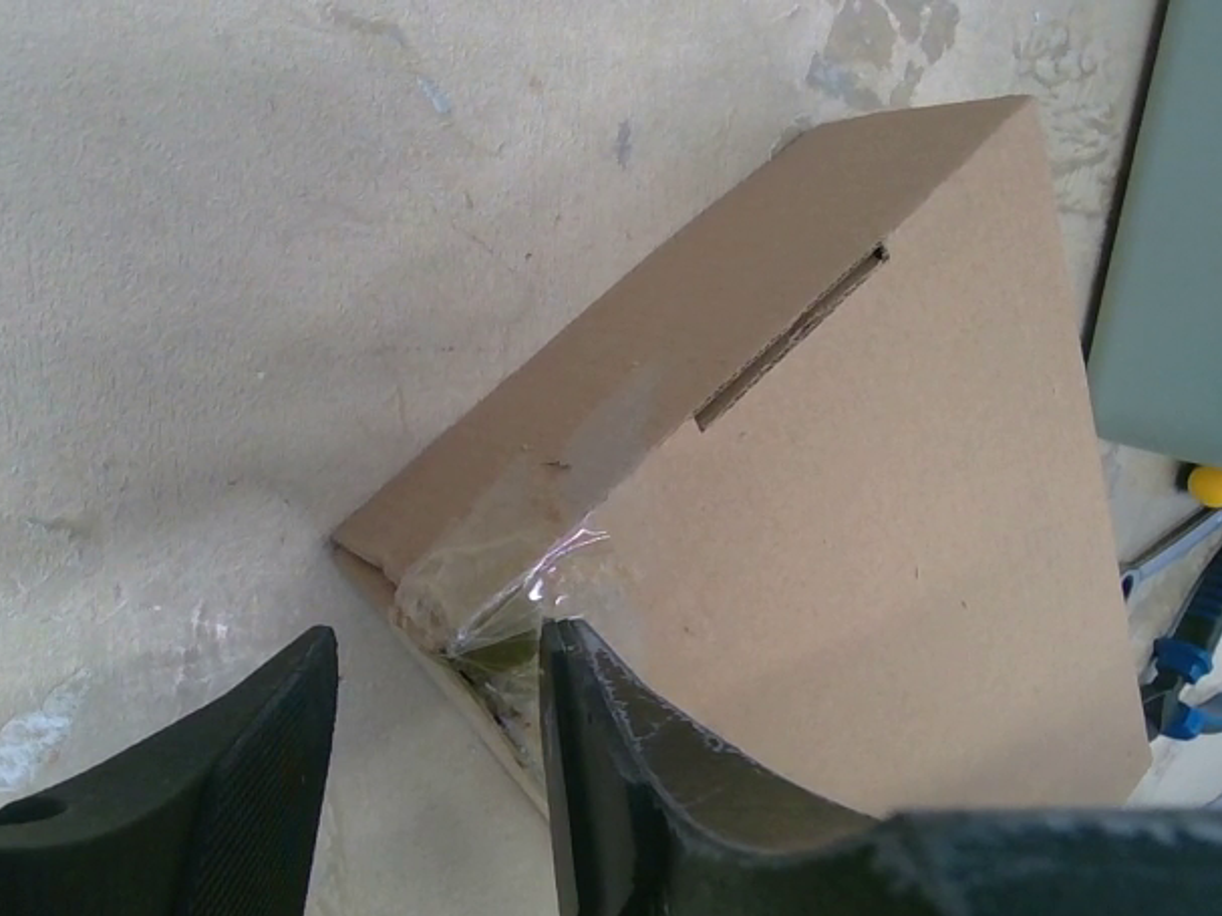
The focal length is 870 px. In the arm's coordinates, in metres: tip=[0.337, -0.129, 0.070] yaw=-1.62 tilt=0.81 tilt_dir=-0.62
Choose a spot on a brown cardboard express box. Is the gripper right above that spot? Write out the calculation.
Brown cardboard express box: at (800, 413)
Spot straight below the gripper: (439, 625)
Error right in the picture ≈ 0.077 m
Error up in the picture ≈ 0.035 m
Picture right, in the arm's axes = (cos(yaw), sin(yaw)) = (cos(-1.62), sin(-1.62)) = (-0.049, -0.999)
Picture up, in the arm's axes = (-sin(yaw), cos(yaw)) = (0.999, -0.049)
Move = error right × picture right + error up × picture up = 0.077 × (-0.049, -0.999) + 0.035 × (0.999, -0.049) = (0.031, -0.079) m
Target = tip + move = (0.337, -0.129) + (0.031, -0.079) = (0.368, -0.208) m
Length of the move = √(0.031² + (-0.079)²) = 0.085 m
Lined up (within 0.02 m)? 0.085 ≥ 0.02, so no
